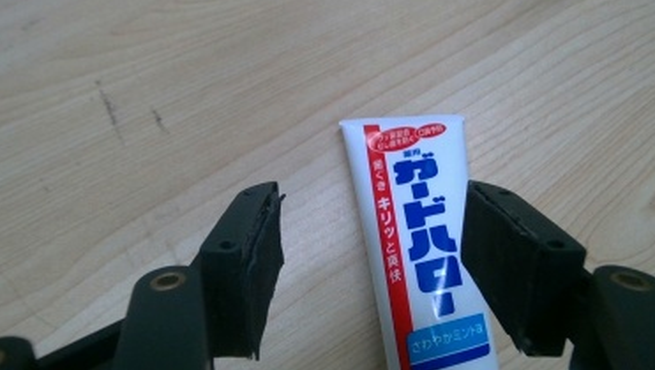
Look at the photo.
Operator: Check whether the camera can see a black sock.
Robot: No.
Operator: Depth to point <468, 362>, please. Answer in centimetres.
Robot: 13.2 centimeters.
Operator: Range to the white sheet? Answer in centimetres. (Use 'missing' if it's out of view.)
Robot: missing
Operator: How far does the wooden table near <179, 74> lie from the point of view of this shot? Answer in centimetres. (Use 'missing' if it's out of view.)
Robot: 20.7 centimeters.
